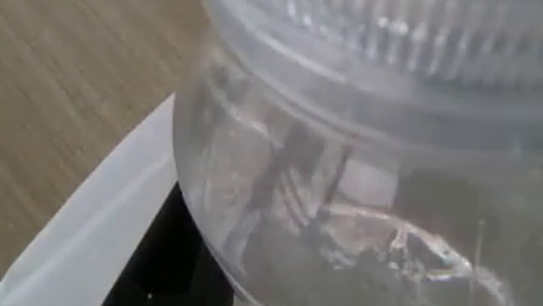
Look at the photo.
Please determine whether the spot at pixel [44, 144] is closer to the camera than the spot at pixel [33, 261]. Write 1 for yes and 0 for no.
0
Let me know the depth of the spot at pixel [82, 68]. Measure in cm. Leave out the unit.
23.2
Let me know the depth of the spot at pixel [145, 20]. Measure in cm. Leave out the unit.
23.9
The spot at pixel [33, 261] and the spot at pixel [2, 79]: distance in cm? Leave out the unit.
9.3
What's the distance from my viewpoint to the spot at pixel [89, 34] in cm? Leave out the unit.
23.8
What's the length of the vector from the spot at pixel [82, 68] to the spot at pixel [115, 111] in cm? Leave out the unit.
2.7
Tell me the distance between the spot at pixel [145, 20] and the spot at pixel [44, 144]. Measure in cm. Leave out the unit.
6.9
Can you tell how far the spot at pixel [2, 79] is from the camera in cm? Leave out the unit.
23.3
